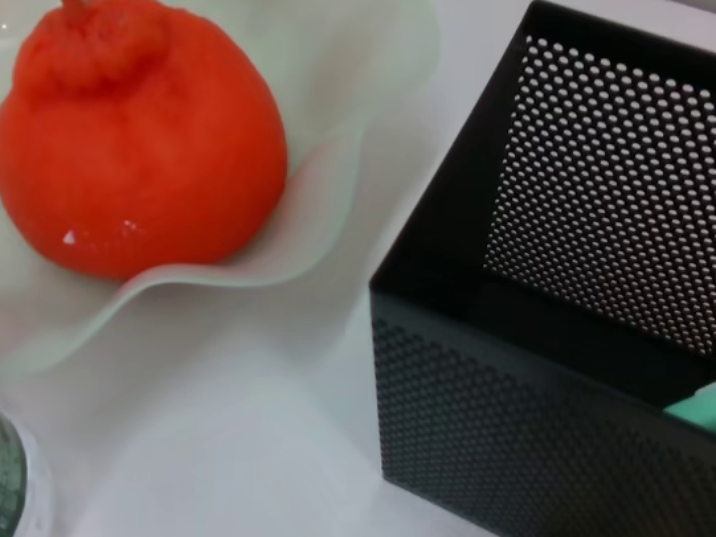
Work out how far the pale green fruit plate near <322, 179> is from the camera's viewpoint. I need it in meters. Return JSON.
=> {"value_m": 0.222}
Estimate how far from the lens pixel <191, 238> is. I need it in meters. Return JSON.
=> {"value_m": 0.229}
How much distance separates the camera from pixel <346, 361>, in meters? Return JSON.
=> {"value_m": 0.238}
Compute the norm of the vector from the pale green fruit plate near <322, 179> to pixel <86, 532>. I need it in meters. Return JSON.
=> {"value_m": 0.115}
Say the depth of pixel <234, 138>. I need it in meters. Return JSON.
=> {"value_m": 0.229}
